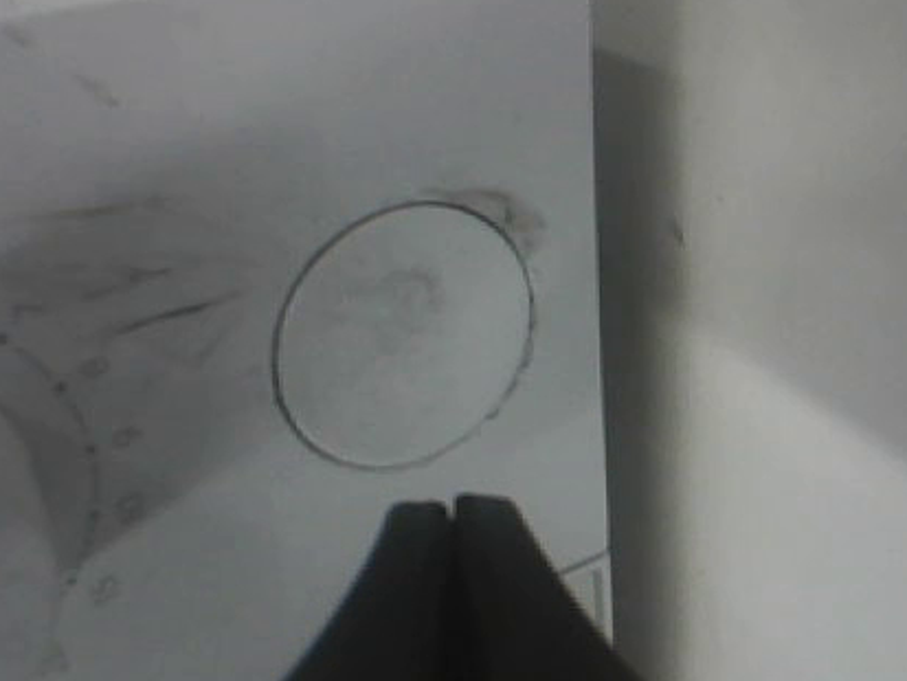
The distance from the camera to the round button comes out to 13.5 cm.
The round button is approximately 3.5 cm in width.
